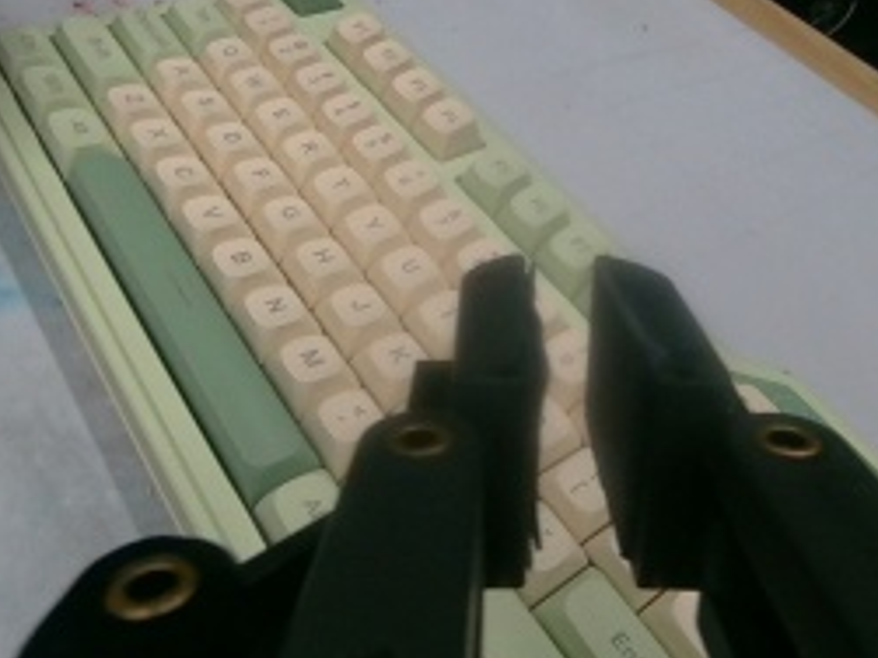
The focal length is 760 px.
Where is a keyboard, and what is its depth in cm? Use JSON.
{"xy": [267, 183], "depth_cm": 22.1}
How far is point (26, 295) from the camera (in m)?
0.213
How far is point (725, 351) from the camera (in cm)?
26.1
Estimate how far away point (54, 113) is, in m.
0.223
